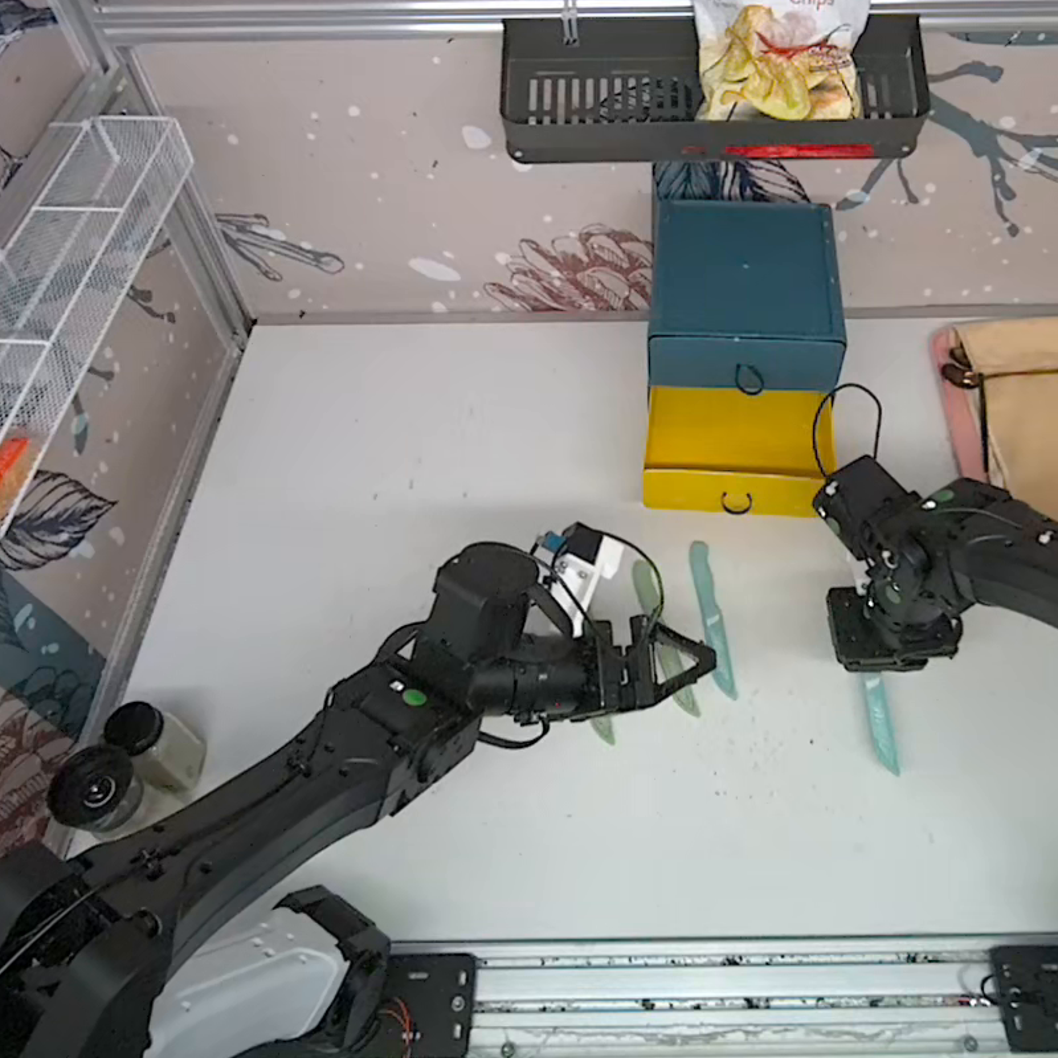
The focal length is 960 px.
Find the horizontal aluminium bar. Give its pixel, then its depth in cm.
(111, 0), 94.4 cm
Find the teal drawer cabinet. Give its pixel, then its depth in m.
(751, 294), 0.945 m
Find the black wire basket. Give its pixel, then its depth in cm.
(581, 88), 95.8 cm
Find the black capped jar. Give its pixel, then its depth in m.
(139, 728), 0.791 m
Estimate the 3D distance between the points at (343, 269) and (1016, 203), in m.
0.849
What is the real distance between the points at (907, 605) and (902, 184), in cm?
60.7
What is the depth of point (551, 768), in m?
0.866
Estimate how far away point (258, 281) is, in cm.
123.0
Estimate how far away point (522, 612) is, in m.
0.660
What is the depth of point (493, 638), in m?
0.654
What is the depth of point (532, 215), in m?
1.180
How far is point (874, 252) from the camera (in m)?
1.226
